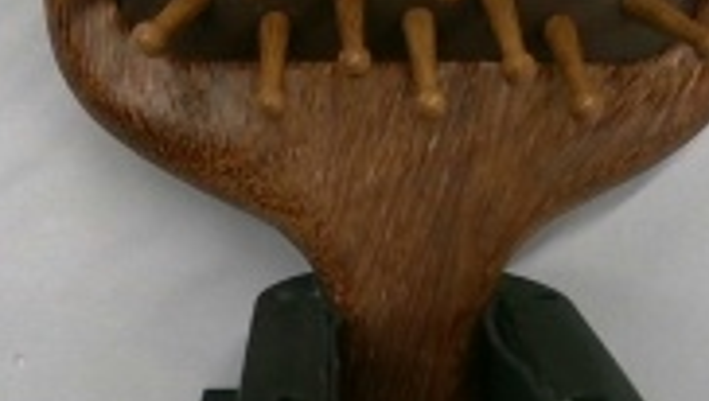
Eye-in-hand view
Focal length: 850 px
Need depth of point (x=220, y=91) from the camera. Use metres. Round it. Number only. 0.08
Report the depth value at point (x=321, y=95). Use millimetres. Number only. 78
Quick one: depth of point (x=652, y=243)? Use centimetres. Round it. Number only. 11
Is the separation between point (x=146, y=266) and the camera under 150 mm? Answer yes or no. yes
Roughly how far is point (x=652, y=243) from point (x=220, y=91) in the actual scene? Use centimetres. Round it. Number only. 6
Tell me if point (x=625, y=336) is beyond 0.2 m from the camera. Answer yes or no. no
